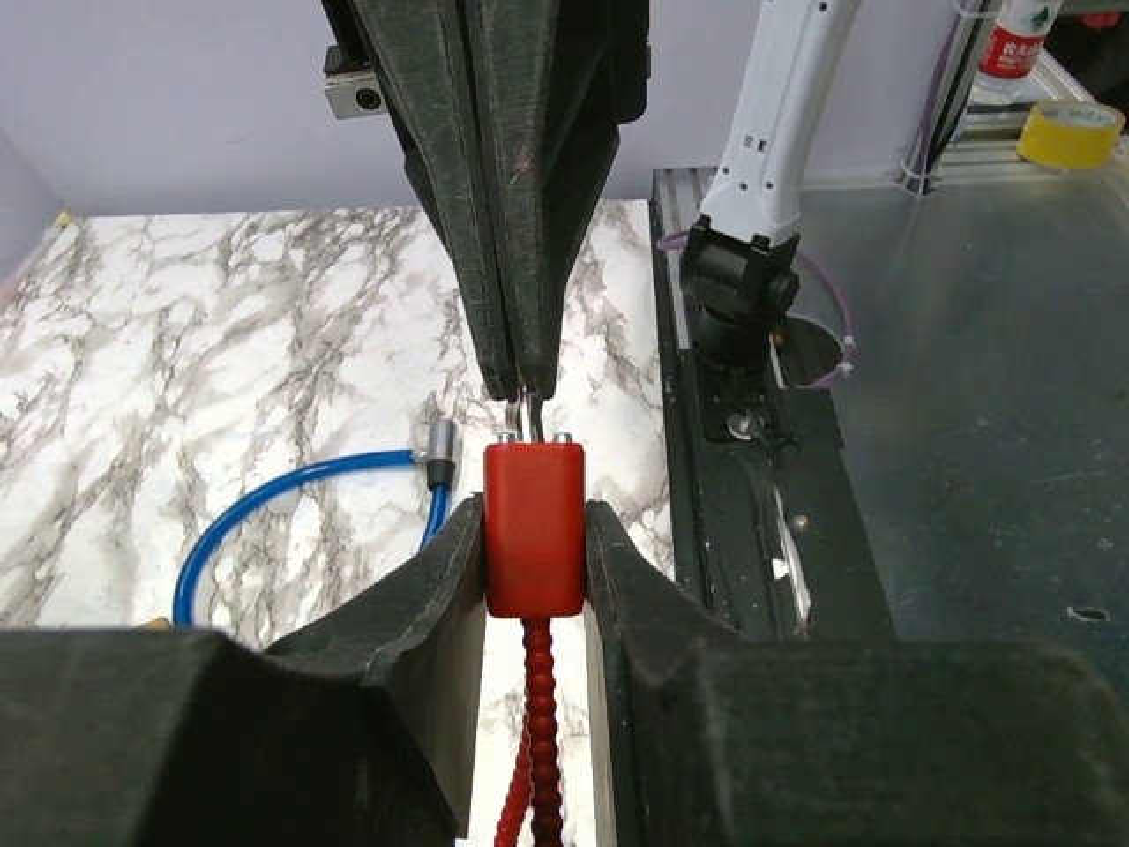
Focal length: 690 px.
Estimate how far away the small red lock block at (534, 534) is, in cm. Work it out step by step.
Physical size ≈ 3.0 cm
Endpoints: (533, 443), (535, 616)
Size in the image = sqrt((535 - 533)^2 + (616 - 443)^2) = 173 px
Depth = focal length * physical size / size in the image = 690 * 3.0 / 173 = 12.0 cm
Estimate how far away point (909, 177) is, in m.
0.790
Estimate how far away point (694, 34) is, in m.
0.708
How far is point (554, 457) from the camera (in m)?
0.120
